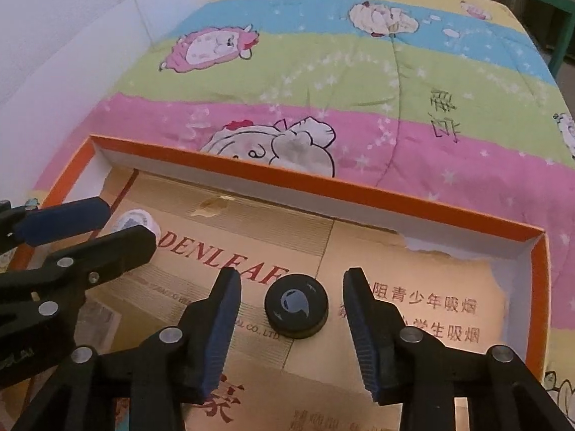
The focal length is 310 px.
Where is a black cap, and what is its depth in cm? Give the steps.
Position in the image: (295, 303)
Edge pixels: (264, 306), (328, 306)
Size in pixels = 328 − 264 = 64 px
Real size ≈ 2.9 cm
Distance = focal length × real size / size in pixels = 310 × 2.9 / 64 = 14.0 cm
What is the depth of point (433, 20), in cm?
30.9
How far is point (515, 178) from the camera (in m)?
0.17
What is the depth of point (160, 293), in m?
0.15
